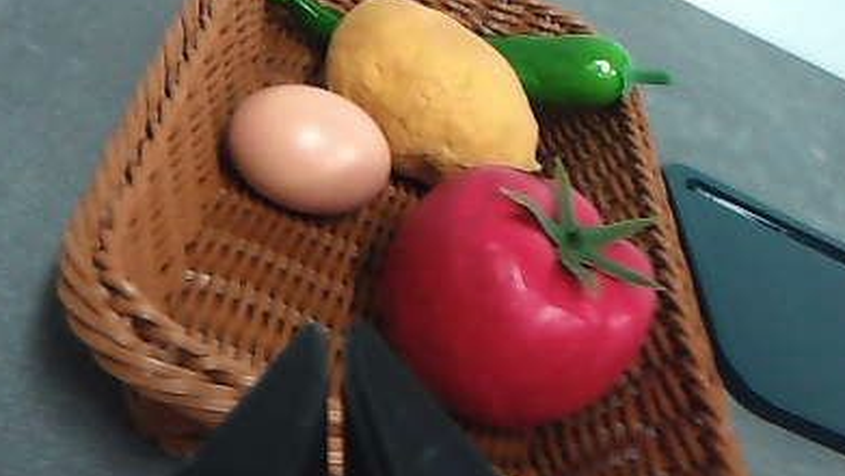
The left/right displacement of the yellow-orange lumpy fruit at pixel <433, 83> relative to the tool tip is three centimetres right.
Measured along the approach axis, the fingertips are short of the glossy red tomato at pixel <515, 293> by thirteen centimetres.
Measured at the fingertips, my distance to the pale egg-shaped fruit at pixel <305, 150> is twenty-one centimetres.
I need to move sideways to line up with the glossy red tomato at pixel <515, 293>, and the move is five centimetres right.
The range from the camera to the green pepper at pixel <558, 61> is forty-two centimetres.
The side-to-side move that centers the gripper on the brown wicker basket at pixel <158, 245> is five centimetres left.
